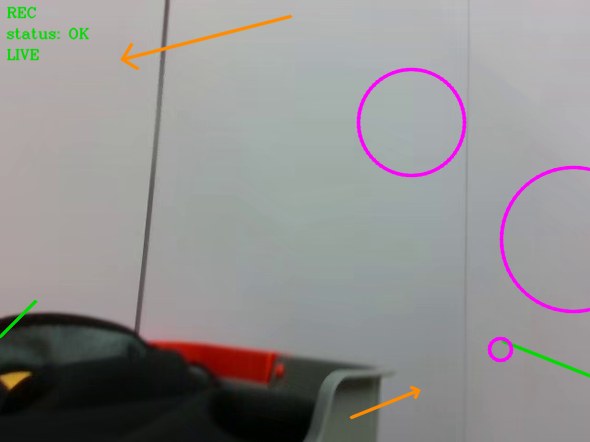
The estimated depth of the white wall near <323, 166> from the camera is 63 centimeters.
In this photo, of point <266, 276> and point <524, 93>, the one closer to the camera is point <266, 276>.
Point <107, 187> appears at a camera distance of 51 centimeters.
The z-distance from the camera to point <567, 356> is 76 centimeters.
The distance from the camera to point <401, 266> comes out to 67 centimeters.
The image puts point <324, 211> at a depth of 63 centimeters.
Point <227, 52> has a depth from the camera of 58 centimeters.
